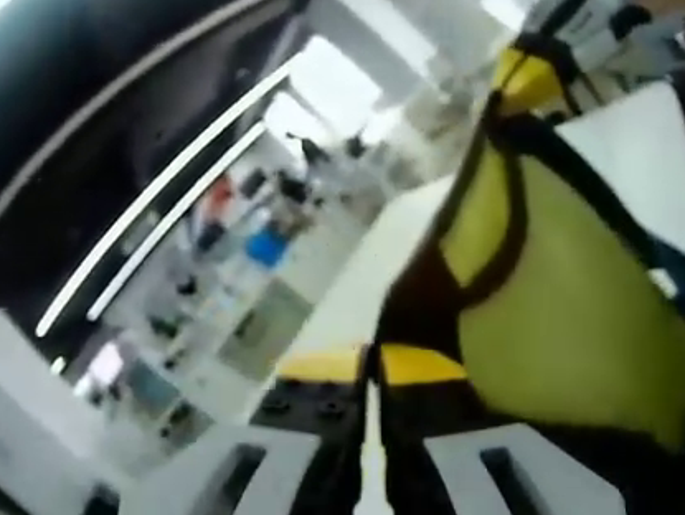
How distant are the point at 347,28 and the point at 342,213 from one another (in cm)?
286.6

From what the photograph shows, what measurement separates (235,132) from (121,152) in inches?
121.19

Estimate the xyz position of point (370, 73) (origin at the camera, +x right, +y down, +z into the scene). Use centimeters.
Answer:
(37.5, -258.0, 446.7)

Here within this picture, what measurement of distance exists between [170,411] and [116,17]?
299.8 centimetres

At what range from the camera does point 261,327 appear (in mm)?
4680

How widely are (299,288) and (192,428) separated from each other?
2603 millimetres

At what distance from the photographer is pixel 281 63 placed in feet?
17.058

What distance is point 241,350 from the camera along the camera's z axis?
467.8cm

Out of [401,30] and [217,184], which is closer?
[401,30]

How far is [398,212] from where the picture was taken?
4.314 ft

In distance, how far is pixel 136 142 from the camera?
344.5cm

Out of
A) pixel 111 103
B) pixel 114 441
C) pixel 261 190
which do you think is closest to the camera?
pixel 114 441

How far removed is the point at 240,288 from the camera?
8.460 ft

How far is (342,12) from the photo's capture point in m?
3.725

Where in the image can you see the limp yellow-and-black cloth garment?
(580, 304)

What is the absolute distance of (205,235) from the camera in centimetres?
599.4

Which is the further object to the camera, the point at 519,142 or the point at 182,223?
the point at 182,223

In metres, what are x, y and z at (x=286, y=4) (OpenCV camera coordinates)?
(-0.766, -3.074, 3.486)
